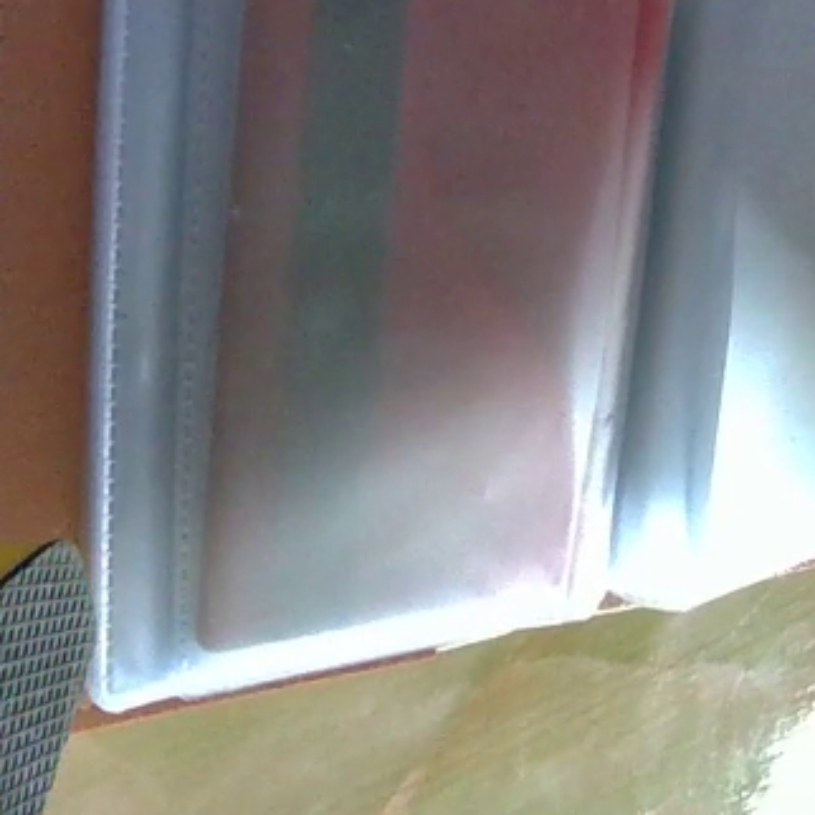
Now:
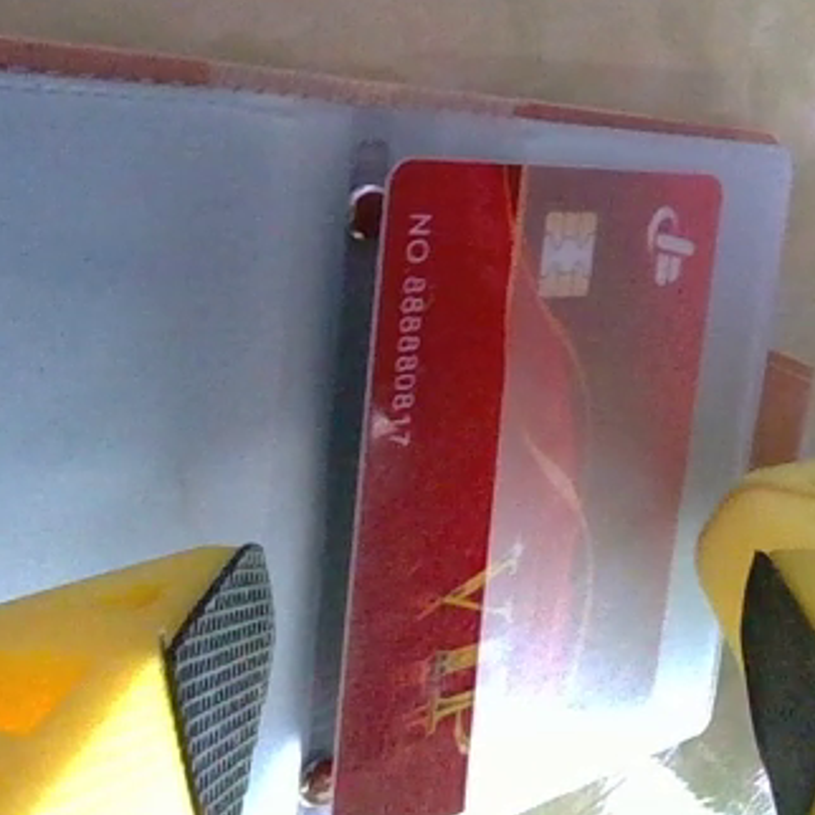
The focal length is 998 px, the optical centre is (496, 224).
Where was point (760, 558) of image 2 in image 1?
on the gripper
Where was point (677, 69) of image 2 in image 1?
out of view
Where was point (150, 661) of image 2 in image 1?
on the gripper
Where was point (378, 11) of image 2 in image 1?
out of view
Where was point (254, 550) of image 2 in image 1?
on the gripper
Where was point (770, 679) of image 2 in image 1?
on the gripper
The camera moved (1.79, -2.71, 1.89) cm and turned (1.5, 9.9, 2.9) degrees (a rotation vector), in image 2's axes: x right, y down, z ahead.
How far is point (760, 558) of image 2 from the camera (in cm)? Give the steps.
Same point in image 1: it moves with the camera, so can't triangulate
Depth ≈ 9.1 cm
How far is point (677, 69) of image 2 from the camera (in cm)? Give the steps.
Same point in image 1: out of view, so can't triangulate
Depth ≈ 15.5 cm
